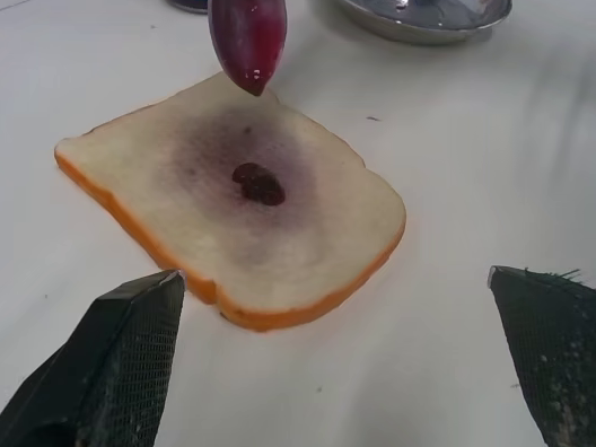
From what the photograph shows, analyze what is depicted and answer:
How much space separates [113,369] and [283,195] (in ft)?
0.426

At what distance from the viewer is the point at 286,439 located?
137 mm

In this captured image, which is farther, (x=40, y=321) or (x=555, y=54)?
(x=555, y=54)

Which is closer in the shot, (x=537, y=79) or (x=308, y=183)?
(x=308, y=183)

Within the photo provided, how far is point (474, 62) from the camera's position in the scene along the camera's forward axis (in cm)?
30.3

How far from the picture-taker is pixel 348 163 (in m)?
0.207

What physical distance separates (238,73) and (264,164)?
0.057 m

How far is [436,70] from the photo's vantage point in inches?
11.42

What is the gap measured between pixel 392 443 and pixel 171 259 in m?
0.099

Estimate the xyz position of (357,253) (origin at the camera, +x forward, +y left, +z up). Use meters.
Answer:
(0.174, -0.023, -0.012)

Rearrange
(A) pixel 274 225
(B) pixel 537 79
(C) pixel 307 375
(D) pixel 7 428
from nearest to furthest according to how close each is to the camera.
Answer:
(D) pixel 7 428 < (C) pixel 307 375 < (A) pixel 274 225 < (B) pixel 537 79

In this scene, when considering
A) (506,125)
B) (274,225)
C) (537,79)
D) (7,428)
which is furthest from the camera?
(537,79)

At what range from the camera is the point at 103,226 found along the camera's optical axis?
0.182 meters

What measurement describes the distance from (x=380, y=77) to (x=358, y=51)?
3.0 cm

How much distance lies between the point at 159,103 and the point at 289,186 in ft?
0.265

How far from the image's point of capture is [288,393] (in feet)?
0.481

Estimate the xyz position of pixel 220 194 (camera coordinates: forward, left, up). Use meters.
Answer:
(0.184, 0.032, 0.011)

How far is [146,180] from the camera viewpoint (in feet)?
0.610

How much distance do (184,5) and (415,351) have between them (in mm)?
260

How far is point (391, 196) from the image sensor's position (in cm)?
19.6

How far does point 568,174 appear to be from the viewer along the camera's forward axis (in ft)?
0.785

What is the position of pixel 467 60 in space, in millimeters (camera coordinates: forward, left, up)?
(305, -114, 110)

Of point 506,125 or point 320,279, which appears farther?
point 506,125
